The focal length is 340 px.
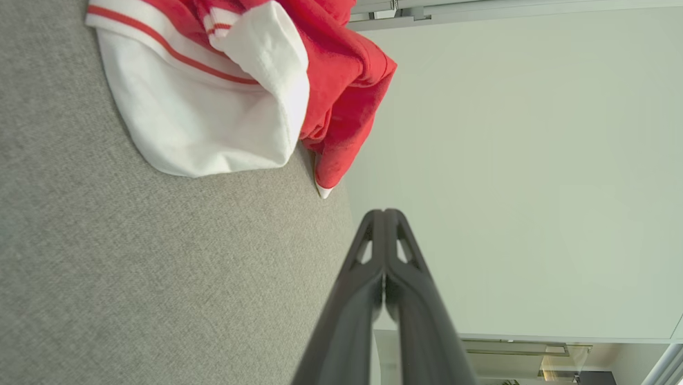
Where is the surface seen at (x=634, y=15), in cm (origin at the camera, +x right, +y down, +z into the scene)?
(49.9, -30.5, 52.4)

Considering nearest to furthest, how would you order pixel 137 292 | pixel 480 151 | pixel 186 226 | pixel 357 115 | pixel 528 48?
pixel 137 292, pixel 186 226, pixel 357 115, pixel 528 48, pixel 480 151

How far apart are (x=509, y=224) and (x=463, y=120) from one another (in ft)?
0.96

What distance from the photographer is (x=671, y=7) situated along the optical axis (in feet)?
1.64

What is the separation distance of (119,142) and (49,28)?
44 millimetres

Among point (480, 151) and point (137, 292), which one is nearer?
point (137, 292)

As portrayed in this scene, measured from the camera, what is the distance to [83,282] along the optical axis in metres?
0.13

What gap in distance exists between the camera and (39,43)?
0.12m

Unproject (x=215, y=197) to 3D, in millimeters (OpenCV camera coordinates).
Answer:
(-70, 3, 196)

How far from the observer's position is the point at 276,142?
0.16 m

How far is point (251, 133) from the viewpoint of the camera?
0.17 metres

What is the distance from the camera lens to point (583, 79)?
1.963ft

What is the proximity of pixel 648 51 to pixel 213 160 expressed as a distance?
29.45 inches

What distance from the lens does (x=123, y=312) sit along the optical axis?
0.15 m

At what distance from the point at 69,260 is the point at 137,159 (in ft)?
0.15

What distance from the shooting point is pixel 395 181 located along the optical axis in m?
0.81

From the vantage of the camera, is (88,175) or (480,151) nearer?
(88,175)

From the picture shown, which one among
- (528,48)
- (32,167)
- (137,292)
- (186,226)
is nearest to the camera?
(32,167)

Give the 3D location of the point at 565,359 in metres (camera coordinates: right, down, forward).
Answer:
(2.173, 1.624, 3.002)

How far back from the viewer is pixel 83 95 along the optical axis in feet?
0.43

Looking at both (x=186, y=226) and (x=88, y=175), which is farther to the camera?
(x=186, y=226)

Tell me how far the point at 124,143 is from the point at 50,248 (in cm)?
4.8

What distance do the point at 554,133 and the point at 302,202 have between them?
24.00 inches
